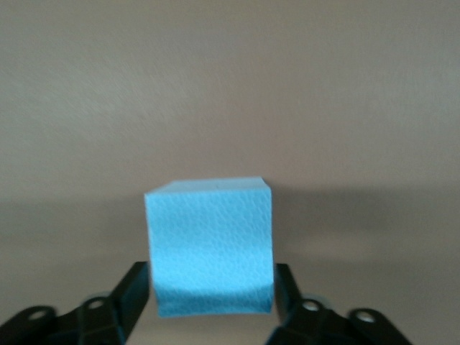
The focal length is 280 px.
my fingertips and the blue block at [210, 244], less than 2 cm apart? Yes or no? No
